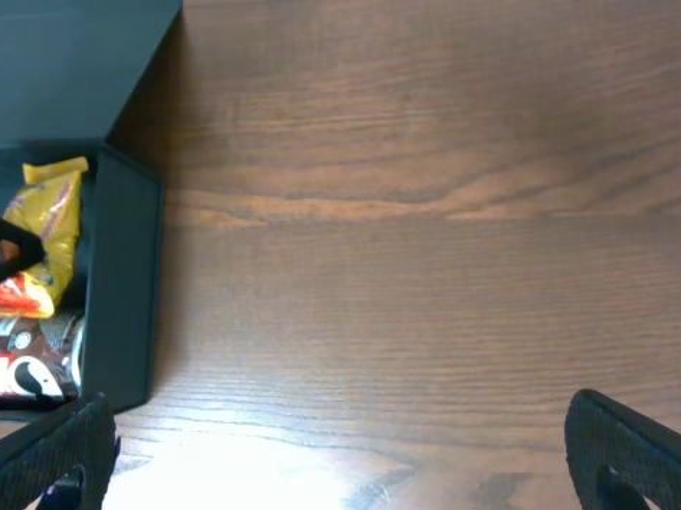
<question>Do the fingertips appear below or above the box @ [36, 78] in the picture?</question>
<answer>below</answer>
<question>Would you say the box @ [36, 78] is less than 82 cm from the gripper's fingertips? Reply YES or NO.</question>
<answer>YES</answer>
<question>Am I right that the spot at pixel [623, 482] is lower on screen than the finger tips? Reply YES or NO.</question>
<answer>YES</answer>
